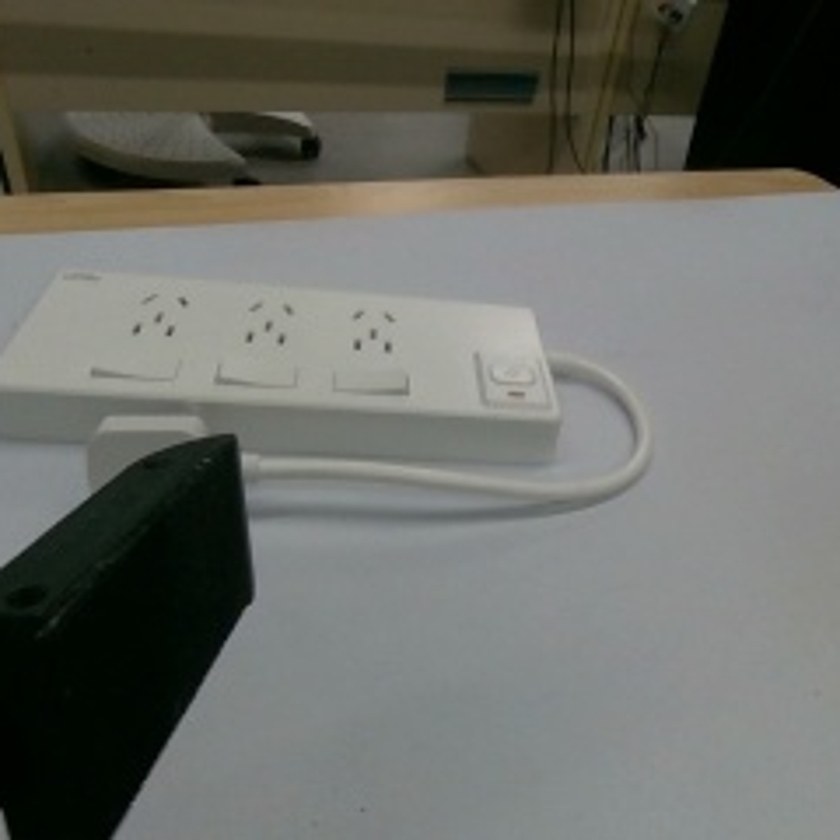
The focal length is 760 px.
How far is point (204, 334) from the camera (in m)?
0.31
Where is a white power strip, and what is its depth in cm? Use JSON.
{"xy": [316, 372], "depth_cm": 30.3}
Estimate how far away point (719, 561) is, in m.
0.29
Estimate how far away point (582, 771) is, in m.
0.22
